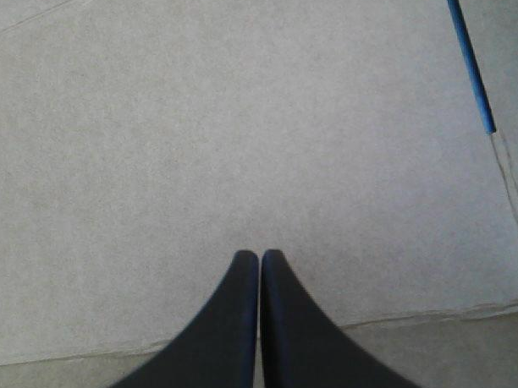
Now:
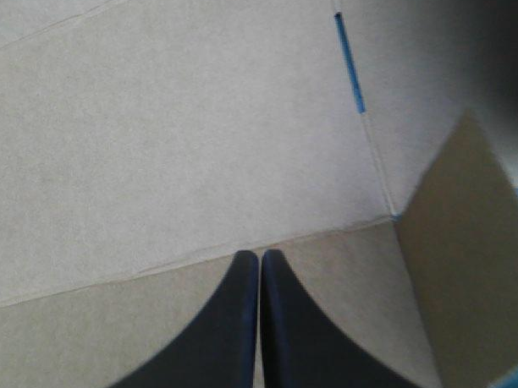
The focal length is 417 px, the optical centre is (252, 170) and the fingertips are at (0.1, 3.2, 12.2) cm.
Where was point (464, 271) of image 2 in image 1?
out of view
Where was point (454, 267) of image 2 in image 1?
out of view
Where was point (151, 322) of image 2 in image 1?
out of view
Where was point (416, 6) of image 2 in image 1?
out of view
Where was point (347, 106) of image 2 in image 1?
[466, 121]
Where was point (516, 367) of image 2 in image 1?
out of view
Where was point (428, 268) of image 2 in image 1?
out of view
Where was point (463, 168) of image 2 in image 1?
out of view
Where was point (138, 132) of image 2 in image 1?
[158, 147]
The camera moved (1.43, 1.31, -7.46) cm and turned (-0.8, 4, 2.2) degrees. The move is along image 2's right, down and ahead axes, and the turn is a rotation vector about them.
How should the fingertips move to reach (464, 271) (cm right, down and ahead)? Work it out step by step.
Match in image 1: out of view, so can't triangulate
Depth ~ 16.0 cm
Right of the camera = (x - centre x) * depth / focal length = (464 - 252) * 16.0 / 417 = 8.1 cm
Down from the camera = (y - centre y) * depth / focal length = (271 - 170) * 16.0 / 417 = 3.9 cm
Offset = (right, down, depth) - fingertips = (8.1, 3.9, 16.0) - (0.1, 3.2, 12.2) = (8.0, 0.7, 3.8) cm
Is that point where the fingertips would close? no
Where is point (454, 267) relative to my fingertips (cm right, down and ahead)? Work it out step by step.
Match in image 1: out of view, so can't triangulate
Depth ~ 16.7 cm
Right of the camera = (x - centre x) * depth / focal length = (454 - 252) * 16.7 / 417 = 8.1 cm
Down from the camera = (y - centre y) * depth / focal length = (267 - 170) * 16.7 / 417 = 3.9 cm
Offset = (right, down, depth) - fingertips = (8.1, 3.9, 16.7) - (0.1, 3.2, 12.2) = (8.0, 0.7, 4.5) cm
Is that point where the fingertips would close? no
